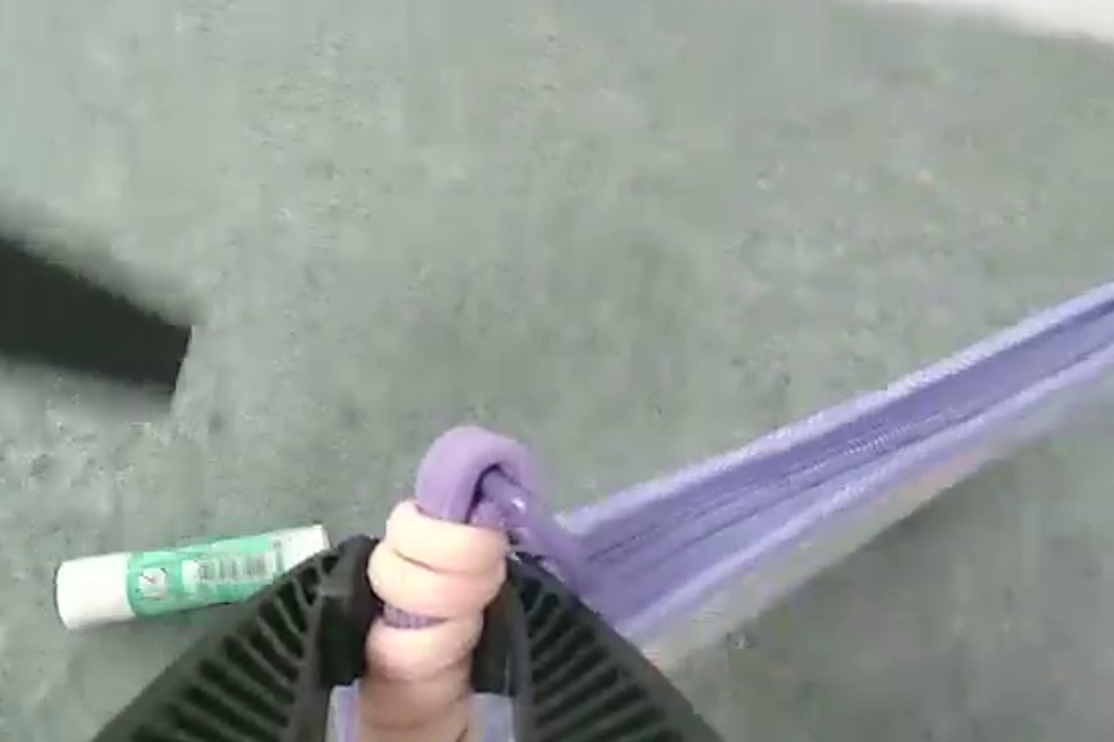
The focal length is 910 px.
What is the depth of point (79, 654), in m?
0.278
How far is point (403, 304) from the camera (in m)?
0.342
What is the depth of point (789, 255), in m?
0.354
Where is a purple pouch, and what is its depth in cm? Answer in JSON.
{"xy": [789, 484], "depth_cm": 16.0}
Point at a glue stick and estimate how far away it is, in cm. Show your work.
Position in the image: (191, 575)
Edge pixels: (188, 545), (198, 607)
Size in pixels = √((198 − 188)² + (607 − 545)²) = 63 px
Actual size ≈ 1.9 cm
Depth = focal length × actual size ÷ size in pixels = 910 × 1.9 ÷ 63 = 27.4 cm
